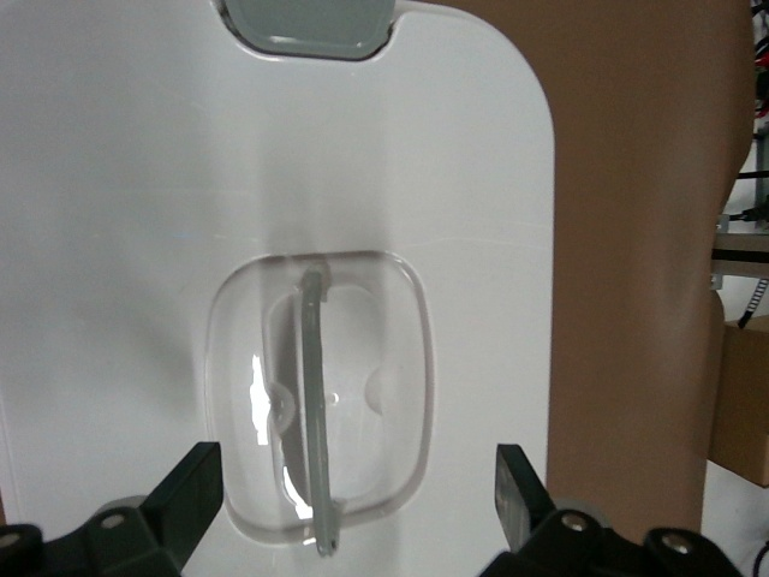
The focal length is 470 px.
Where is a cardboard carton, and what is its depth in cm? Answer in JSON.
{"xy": [739, 397], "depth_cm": 51.0}
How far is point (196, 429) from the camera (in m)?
0.204
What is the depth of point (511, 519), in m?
0.130
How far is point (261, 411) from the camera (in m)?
0.216
